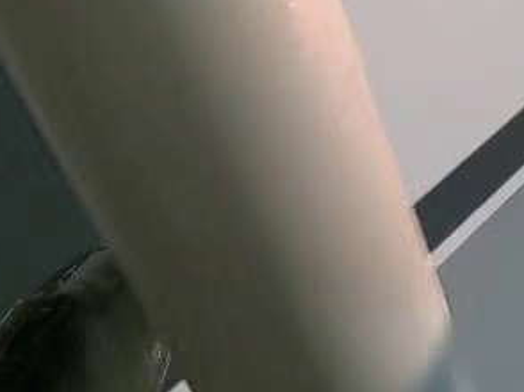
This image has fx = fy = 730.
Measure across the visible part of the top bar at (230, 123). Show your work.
Physical size ≈ 3.1 cm
Edge pixels: (85, 203), (359, 53)
Size in the image = sqrt((359 - 85)^2 + (203 - 53)^2) = 312 px
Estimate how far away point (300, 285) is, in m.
0.07
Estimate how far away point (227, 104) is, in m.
0.06
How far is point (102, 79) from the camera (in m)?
0.06
